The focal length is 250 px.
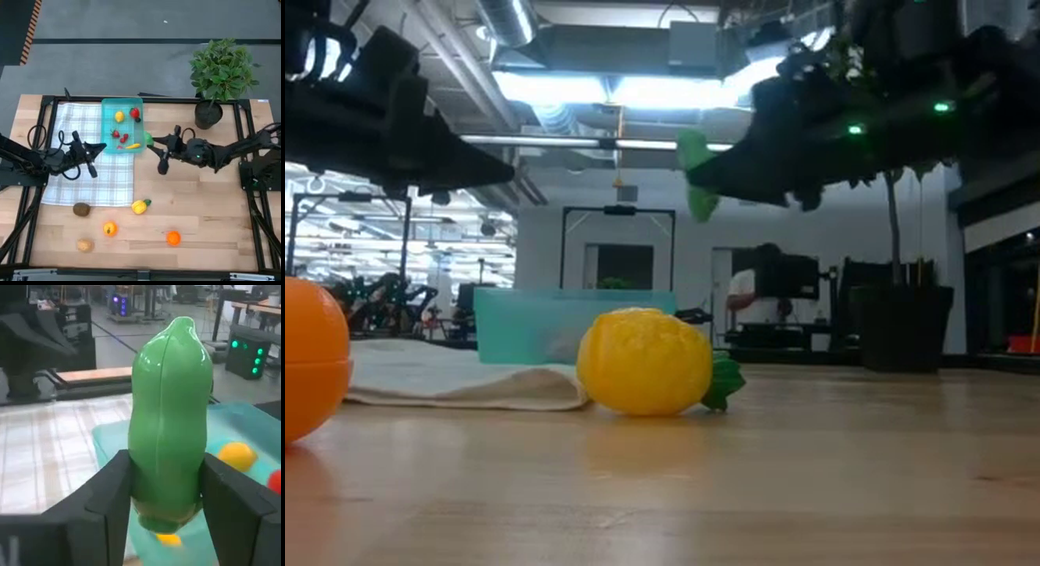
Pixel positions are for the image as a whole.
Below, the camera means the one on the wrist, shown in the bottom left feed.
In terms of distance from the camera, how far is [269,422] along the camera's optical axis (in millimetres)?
372

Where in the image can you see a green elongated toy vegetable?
[169, 419]

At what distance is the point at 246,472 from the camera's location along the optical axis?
360 mm

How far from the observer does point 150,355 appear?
0.304 ft

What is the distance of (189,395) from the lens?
0.09 m

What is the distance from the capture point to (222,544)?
0.279ft

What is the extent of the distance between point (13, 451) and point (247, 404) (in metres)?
0.37

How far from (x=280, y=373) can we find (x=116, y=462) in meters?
4.07

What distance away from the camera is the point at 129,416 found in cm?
49.1

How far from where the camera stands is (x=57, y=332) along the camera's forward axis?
0.898ft

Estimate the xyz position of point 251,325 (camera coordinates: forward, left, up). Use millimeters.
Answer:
(3835, -1701, 1544)

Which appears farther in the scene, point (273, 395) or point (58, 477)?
point (273, 395)

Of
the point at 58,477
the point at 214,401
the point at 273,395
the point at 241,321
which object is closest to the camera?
the point at 58,477

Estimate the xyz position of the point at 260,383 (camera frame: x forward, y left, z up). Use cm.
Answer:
(317.6, -153.2, 53.1)

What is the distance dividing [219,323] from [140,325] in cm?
176.4

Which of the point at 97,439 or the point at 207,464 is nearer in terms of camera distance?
the point at 207,464

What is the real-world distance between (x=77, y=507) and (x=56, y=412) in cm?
45.0

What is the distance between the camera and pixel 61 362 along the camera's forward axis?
25.0cm
